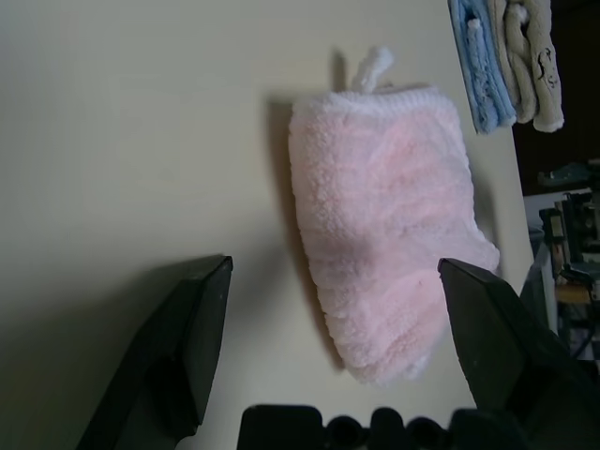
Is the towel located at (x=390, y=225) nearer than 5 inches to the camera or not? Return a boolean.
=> False
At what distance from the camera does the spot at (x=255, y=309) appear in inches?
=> 5.4 inches
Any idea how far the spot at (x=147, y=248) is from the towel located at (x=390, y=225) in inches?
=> 4.1 inches
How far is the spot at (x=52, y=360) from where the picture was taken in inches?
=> 3.4 inches
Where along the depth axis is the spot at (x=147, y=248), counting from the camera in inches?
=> 4.1 inches
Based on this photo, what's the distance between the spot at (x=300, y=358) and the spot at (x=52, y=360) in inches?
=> 3.7 inches
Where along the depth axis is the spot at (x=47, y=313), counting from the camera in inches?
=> 3.4 inches
